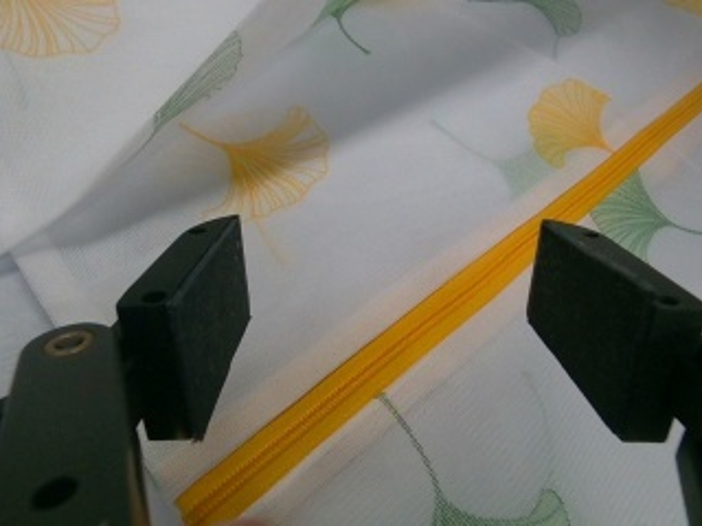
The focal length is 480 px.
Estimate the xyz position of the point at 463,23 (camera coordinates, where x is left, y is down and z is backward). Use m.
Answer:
(-0.052, -0.110, -0.215)

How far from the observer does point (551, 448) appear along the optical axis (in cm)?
12.5

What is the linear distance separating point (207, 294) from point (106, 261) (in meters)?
0.07

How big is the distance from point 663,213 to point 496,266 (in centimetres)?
7.4

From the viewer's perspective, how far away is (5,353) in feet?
0.39

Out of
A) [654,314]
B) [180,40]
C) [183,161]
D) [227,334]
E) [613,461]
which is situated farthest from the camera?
[180,40]

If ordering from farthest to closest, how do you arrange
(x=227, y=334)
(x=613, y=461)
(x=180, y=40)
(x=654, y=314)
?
1. (x=180, y=40)
2. (x=613, y=461)
3. (x=227, y=334)
4. (x=654, y=314)

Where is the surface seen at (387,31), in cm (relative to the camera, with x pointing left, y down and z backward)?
(-1.6, -10.0, -20.4)

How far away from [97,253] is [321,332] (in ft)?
0.22

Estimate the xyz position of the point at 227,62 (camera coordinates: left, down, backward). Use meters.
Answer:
(0.047, -0.076, -0.180)

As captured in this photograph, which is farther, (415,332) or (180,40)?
(180,40)

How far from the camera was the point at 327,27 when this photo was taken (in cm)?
19.9

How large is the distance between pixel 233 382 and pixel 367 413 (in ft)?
0.12

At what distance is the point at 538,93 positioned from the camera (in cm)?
19.7

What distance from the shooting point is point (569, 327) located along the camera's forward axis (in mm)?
90

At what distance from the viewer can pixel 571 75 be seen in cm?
20.6

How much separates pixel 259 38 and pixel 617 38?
169mm

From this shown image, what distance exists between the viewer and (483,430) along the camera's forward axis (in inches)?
4.90

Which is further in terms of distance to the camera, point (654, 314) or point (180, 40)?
point (180, 40)

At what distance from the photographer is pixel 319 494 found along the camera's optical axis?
0.11 metres

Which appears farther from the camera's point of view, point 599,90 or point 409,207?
point 599,90

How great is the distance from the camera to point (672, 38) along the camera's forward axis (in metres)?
0.23
